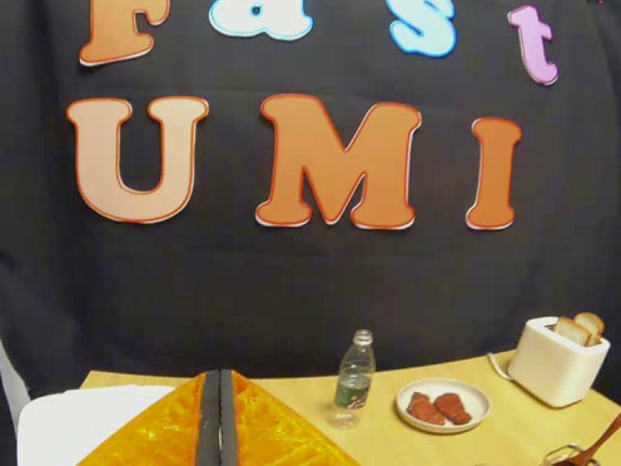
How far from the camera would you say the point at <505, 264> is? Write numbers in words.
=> Nine hundred ninety-seven millimetres
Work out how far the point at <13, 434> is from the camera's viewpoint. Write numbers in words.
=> Eight hundred nine millimetres
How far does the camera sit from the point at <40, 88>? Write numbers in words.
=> Seven hundred forty-one millimetres
